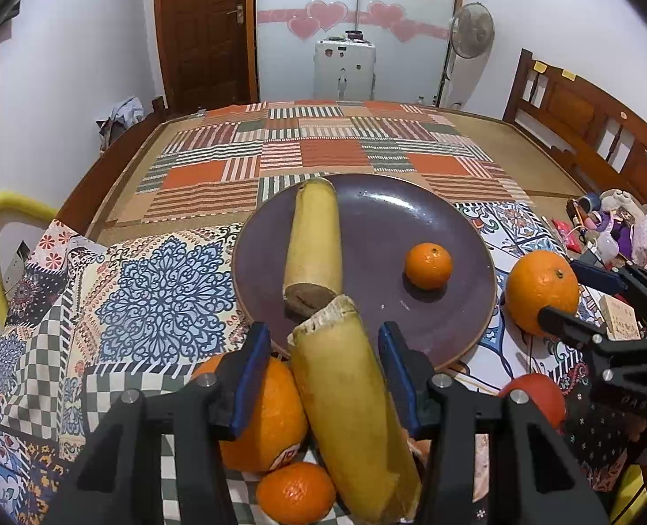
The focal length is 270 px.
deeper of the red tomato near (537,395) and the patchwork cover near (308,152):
the patchwork cover
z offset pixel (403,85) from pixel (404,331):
1566 mm
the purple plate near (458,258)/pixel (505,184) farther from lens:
pixel (505,184)
